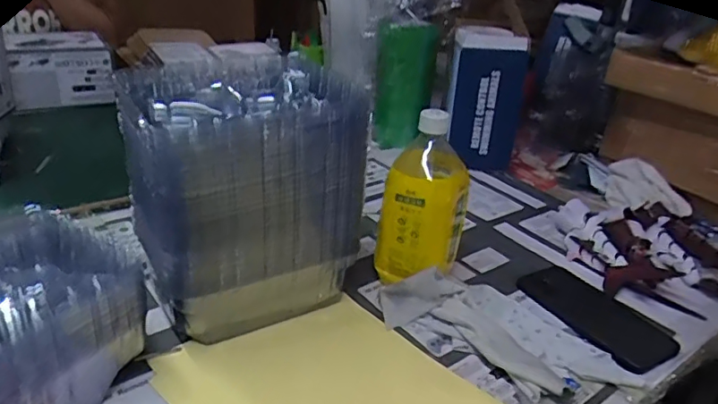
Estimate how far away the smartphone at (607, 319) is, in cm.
60.6
